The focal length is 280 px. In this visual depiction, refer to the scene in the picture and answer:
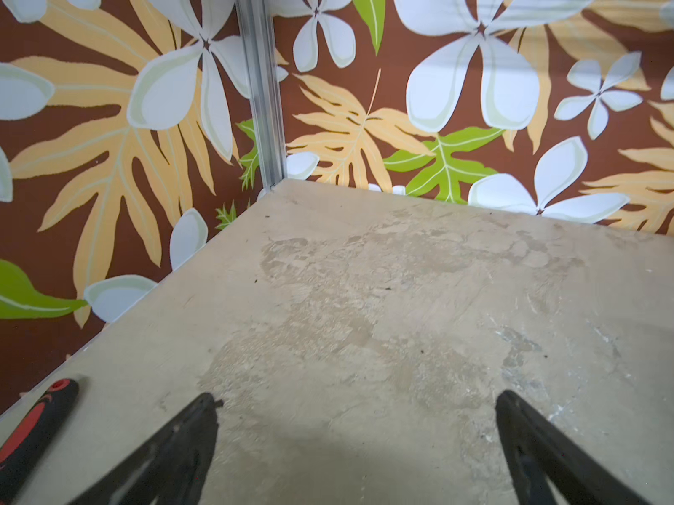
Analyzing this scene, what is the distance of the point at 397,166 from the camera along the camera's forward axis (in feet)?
1.627

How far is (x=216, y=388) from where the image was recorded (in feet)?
0.726

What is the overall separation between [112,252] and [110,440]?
0.186m

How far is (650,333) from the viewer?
9.56 inches

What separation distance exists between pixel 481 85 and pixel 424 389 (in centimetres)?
39.9

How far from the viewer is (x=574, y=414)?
0.632ft

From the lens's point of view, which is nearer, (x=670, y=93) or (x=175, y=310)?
(x=175, y=310)

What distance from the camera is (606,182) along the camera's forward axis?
399mm

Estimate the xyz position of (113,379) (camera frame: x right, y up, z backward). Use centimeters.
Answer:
(-16.8, -9.0, -23.0)

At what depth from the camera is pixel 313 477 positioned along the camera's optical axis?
0.174 m

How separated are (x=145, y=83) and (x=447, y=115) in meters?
0.393

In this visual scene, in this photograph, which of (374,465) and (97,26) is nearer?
(374,465)

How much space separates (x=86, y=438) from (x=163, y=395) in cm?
4.4

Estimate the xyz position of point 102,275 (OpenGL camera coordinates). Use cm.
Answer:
(-23.9, -2.2, -31.1)

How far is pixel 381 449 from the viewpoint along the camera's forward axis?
7.22 inches

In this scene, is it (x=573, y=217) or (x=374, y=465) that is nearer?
(x=374, y=465)

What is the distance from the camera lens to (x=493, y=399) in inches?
8.02
